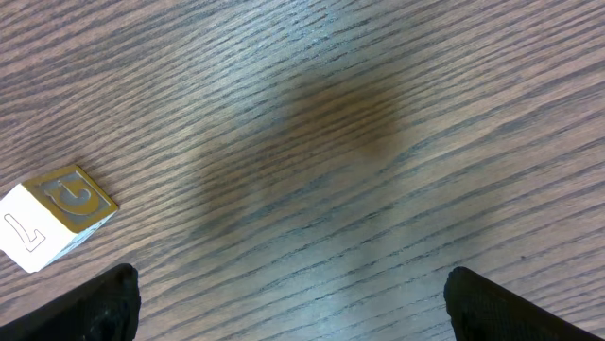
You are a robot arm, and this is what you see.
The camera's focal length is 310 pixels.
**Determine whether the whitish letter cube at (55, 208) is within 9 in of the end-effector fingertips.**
yes

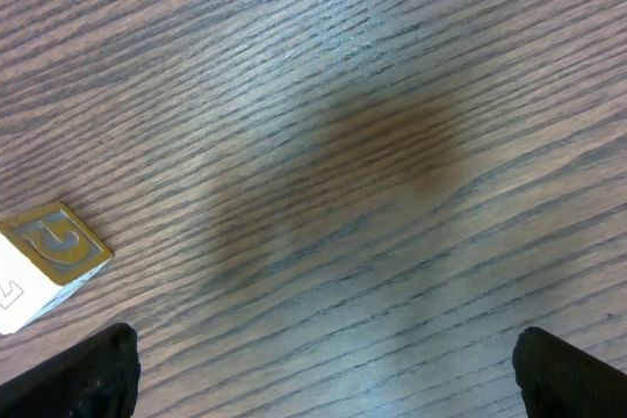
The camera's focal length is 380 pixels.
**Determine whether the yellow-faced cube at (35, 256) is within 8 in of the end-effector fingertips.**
yes

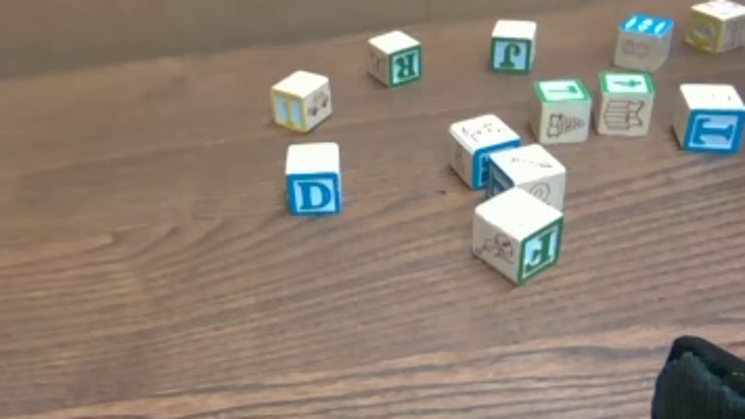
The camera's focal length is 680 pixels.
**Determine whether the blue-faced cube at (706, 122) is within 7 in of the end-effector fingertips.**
no

